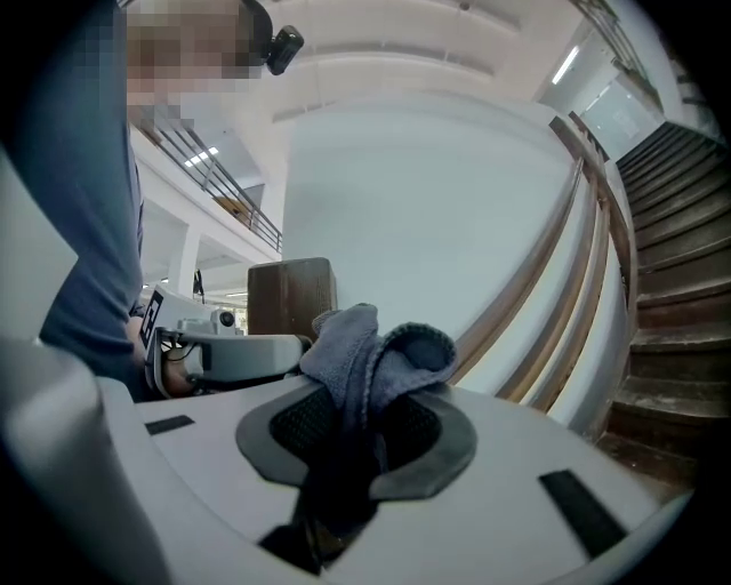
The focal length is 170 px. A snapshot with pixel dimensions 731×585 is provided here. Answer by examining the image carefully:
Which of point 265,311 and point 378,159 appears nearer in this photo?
point 265,311

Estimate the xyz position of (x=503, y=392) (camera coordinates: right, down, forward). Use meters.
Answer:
(0.356, 0.267, 0.336)

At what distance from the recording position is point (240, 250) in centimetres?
260.0

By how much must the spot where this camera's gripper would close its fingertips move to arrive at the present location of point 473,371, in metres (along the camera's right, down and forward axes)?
(0.280, 0.156, 0.264)

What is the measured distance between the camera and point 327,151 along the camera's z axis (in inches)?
19.78

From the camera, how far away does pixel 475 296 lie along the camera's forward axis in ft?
1.414

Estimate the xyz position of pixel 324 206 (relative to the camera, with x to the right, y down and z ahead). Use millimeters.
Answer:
(-117, -241, 465)

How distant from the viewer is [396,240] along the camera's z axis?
45.3 centimetres

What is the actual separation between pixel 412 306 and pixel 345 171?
46.2cm

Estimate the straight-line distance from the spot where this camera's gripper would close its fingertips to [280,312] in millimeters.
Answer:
209

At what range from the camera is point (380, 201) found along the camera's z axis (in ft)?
1.547

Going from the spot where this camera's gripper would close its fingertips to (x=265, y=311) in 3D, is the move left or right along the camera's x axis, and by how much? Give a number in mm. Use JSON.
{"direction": "left", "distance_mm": 161}

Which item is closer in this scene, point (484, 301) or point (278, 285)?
point (278, 285)

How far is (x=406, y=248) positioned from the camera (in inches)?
17.70

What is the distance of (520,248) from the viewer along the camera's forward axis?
46.1 centimetres

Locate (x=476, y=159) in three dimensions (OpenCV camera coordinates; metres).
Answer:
(0.446, -0.520, 0.522)

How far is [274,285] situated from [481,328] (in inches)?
17.11

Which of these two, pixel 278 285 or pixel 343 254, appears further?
pixel 343 254

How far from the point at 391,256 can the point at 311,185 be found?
335 mm

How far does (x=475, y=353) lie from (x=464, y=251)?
0.285 m

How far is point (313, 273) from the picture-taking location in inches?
11.11

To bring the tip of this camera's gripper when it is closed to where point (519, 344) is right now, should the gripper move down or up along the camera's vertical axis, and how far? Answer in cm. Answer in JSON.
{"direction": "down", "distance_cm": 10.5}

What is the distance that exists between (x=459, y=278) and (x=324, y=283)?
36.4 centimetres

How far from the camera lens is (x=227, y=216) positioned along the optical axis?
2131 mm

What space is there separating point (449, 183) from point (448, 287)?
1.183 feet
